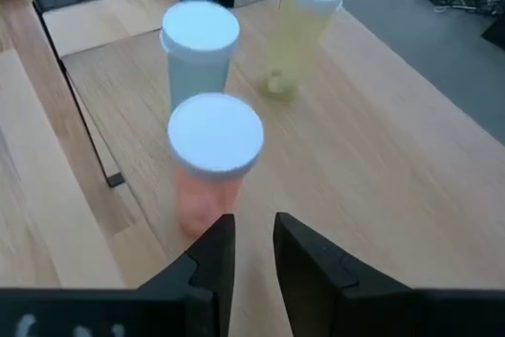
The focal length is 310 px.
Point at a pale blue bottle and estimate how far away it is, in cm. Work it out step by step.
Pixel: (199, 53)
Opposite edges: (167, 57), (235, 47)
Size in pixels = √((235 − 167)² + (57 − 47)²) = 69 px
True size ≈ 2.5 cm
Distance = focal length × true size / size in pixels = 310 × 2.5 / 69 = 11.2 cm
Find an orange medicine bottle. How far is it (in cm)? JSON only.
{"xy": [209, 168], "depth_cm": 8.1}
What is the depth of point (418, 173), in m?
0.162
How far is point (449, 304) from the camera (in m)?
0.035
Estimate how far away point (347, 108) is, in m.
0.180
